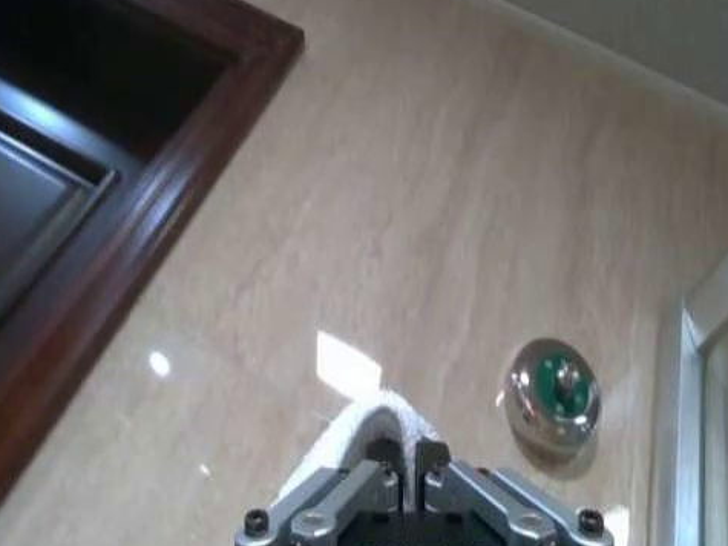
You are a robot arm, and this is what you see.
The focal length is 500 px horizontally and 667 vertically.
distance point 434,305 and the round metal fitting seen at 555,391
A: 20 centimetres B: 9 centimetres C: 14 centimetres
C
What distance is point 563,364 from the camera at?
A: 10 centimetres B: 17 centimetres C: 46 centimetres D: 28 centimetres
C
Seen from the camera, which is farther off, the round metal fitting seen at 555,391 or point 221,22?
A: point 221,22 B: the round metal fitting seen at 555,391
A
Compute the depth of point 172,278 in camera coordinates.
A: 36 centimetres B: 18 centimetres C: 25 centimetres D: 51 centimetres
D
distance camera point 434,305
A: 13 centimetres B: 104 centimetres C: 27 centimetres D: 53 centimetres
D
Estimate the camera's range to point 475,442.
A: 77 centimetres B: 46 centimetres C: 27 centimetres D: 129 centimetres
B
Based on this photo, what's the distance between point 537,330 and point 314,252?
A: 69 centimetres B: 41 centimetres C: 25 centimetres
C
